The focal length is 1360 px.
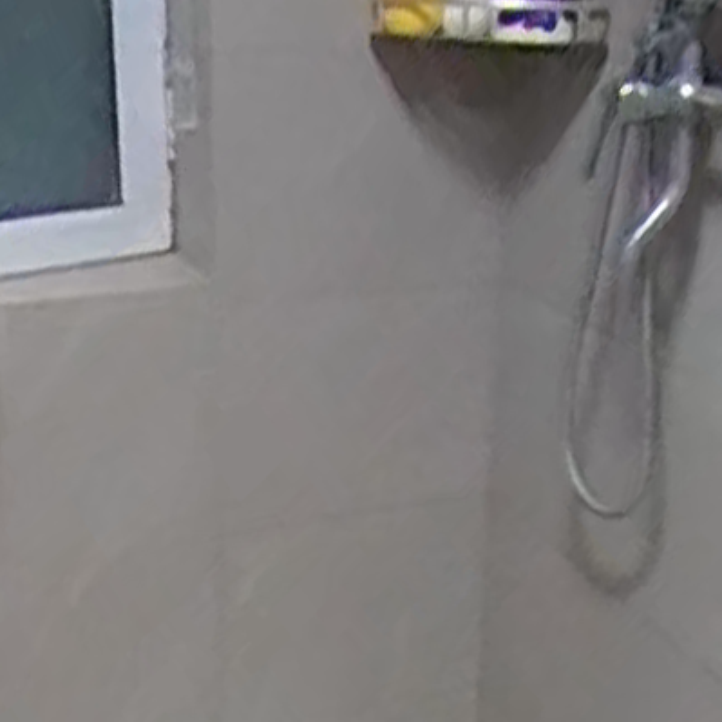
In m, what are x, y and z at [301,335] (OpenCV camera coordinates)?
(-0.086, -0.036, 1.955)

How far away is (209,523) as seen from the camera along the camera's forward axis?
2.058m

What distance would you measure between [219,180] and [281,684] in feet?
2.642

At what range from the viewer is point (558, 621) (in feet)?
5.927

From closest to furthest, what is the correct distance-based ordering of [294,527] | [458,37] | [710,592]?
[710,592] < [458,37] < [294,527]

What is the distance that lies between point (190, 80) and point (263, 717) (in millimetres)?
981

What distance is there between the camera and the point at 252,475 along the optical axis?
2035mm

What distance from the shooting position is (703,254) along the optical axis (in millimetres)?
1547

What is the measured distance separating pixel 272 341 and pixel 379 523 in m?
0.323

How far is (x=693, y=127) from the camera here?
1.450m

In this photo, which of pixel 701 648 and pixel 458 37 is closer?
pixel 701 648

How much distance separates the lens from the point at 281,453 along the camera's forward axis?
201.4 centimetres

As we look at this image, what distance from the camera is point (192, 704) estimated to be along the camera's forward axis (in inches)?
82.83

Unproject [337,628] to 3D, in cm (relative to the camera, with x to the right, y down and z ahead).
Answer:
(-3.7, 42.1, 211.8)

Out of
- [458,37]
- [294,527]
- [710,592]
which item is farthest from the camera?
[294,527]

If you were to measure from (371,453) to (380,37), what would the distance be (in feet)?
1.947

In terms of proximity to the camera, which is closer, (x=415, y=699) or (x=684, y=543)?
(x=684, y=543)

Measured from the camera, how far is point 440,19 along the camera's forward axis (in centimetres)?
174.4

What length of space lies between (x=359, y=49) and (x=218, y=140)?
231 millimetres

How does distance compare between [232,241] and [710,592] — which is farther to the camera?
[232,241]

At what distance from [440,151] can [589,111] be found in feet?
0.778

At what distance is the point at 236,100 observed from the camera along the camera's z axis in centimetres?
183.6

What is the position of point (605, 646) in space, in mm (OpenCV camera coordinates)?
(307, 360, 1704)
